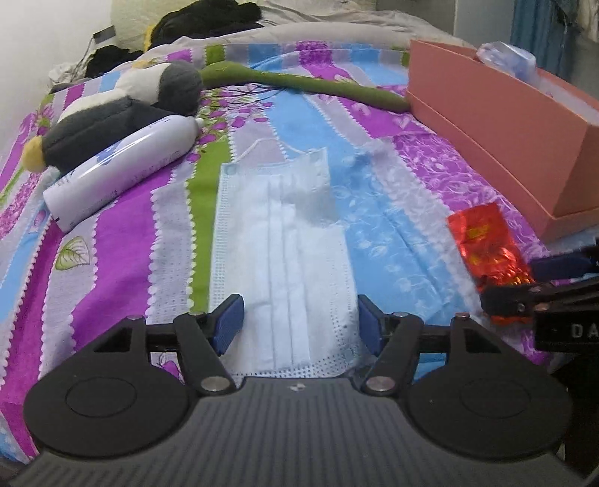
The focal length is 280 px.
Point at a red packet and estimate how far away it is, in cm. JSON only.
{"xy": [487, 247], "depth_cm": 17.2}
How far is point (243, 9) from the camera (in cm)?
81.8
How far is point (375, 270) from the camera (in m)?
0.184
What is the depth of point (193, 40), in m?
0.558
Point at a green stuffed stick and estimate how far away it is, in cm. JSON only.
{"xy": [223, 73], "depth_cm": 49.2}
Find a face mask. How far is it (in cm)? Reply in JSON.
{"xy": [279, 251], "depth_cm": 19.6}
